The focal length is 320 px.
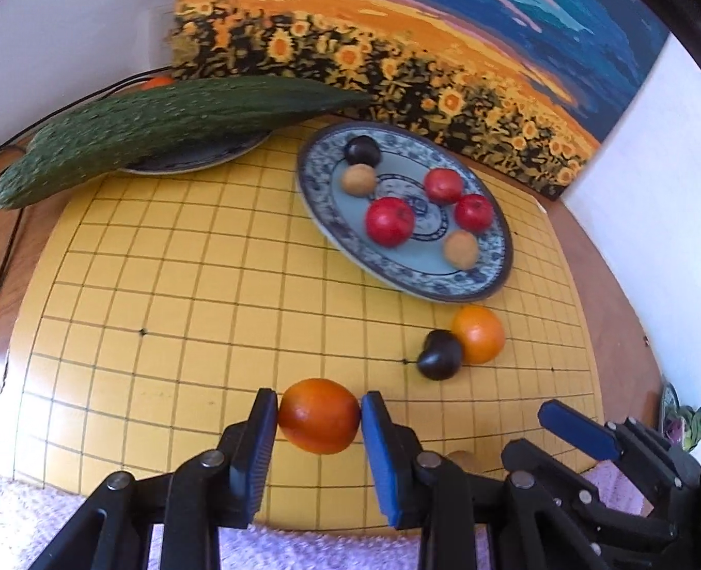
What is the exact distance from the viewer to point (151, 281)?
147 millimetres

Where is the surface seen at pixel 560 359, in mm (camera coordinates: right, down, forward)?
(181, 57, 220)

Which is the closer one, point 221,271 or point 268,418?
point 268,418

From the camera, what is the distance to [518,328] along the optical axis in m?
0.217

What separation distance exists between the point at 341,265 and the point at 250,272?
0.054m

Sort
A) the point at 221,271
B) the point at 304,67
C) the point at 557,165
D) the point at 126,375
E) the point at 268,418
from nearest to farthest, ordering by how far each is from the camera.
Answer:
the point at 268,418 < the point at 126,375 < the point at 221,271 < the point at 304,67 < the point at 557,165

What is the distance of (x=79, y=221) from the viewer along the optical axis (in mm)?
147

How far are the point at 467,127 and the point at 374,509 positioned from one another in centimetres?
34.7

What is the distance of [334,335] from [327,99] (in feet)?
0.578

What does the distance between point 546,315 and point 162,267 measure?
29.0cm

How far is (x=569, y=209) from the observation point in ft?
1.275

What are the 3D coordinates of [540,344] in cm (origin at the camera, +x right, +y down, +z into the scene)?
(15.4, 4.3, 21.8)

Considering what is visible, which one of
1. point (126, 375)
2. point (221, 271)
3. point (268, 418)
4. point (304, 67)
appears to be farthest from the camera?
point (304, 67)

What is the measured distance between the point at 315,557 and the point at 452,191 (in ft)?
0.794

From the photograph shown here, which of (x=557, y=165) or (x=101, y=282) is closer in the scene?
(x=101, y=282)

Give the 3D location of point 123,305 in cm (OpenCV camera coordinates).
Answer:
(-11.8, 0.8, 13.5)

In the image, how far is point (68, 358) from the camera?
0.110m

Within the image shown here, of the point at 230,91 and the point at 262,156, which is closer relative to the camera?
the point at 230,91

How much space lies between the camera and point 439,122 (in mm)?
294

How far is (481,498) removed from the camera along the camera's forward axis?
64mm

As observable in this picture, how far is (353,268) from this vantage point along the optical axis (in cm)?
19.1

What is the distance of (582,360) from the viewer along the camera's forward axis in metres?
0.231

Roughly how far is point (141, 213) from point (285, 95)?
12.8 cm
